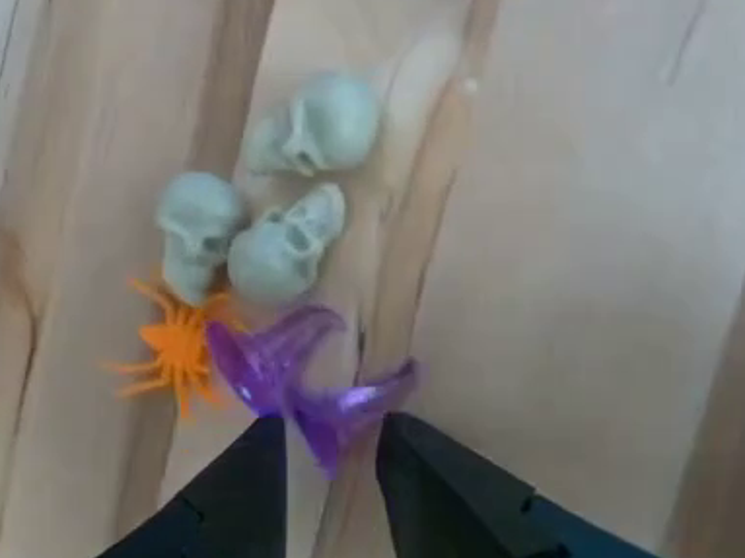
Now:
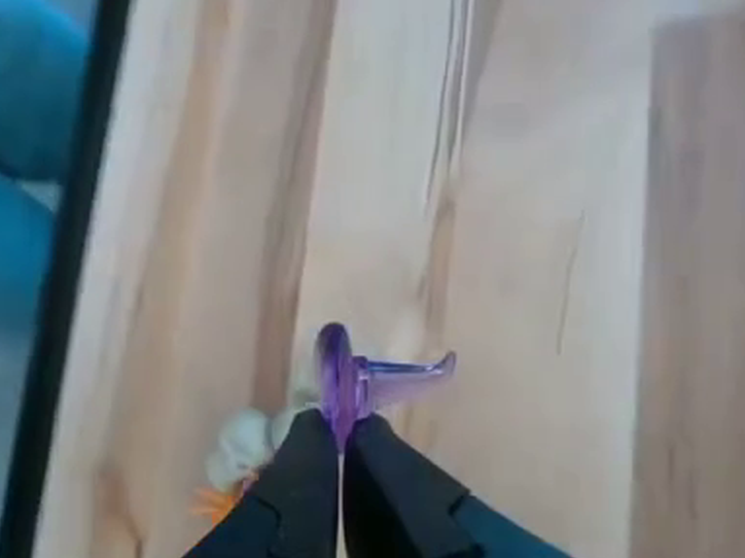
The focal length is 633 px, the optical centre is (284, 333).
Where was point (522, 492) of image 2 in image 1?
[561, 298]
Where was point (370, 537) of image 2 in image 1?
on the gripper
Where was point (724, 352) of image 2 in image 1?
out of view
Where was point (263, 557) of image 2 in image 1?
on the gripper
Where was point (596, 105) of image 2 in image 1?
out of view
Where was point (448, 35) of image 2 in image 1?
out of view
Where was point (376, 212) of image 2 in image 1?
out of view
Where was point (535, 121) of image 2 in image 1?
out of view
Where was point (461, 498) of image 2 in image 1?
on the gripper
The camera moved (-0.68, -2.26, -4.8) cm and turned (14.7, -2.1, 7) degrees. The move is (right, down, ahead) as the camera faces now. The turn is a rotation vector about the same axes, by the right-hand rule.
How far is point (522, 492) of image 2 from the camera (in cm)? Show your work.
Match in image 1: (561, 298)
Lens distortion: small
With the camera's turn undone = (561, 298) rotated by (-14.7, 2.1, -7) degrees = (596, 426)
Disparity in x = 596 - 522 = 74 px
Pixels from centre = 596 - 284 = 312 px
Depth = (focal length * move right - pixels from centre * move ahead) / disparity = (633 * (-0.68) - 312 * (-4.8)) / 74 = (-430.44 - (-1497.6)) / 74 = 1067.16 / 74 = 14.4 cm
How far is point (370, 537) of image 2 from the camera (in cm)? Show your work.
Match in image 1: it moves with the camera, so can't triangulate
Estimated depth ≈ 8.1 cm
